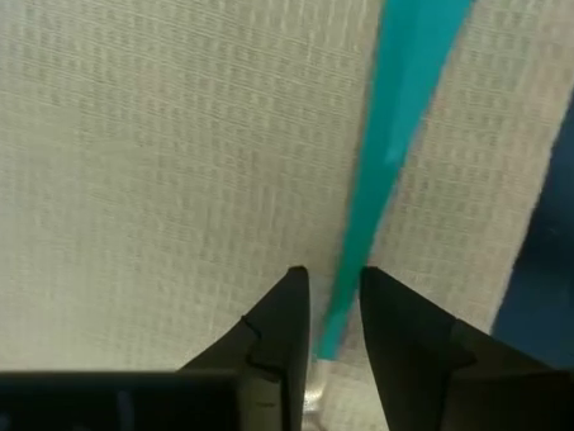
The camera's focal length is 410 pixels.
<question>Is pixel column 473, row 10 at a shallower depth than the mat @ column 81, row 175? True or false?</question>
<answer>True</answer>
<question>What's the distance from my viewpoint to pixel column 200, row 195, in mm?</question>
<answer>107 mm</answer>
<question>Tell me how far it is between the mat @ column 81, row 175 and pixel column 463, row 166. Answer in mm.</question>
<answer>98 mm</answer>
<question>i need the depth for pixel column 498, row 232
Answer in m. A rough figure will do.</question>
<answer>0.10 m</answer>
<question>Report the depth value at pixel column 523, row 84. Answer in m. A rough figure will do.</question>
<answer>0.09 m</answer>
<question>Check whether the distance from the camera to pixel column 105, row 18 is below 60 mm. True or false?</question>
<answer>False</answer>
